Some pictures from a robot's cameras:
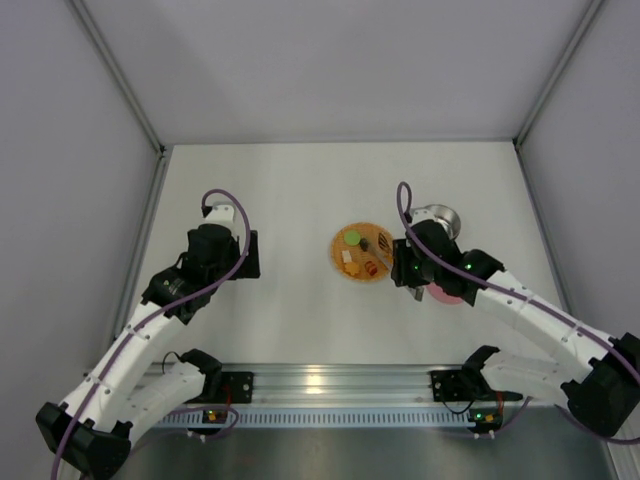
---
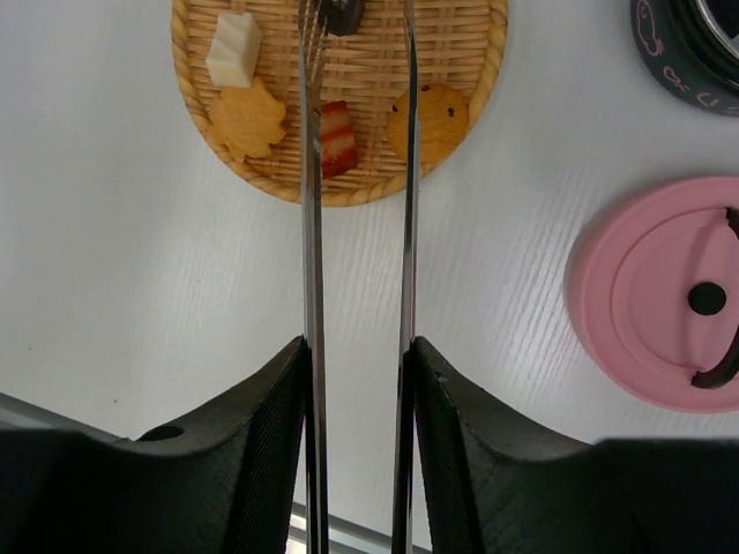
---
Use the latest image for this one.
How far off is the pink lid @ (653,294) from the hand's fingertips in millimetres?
169 mm.

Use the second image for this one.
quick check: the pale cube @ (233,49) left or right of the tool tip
Left.

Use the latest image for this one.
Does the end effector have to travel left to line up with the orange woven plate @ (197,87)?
Yes.

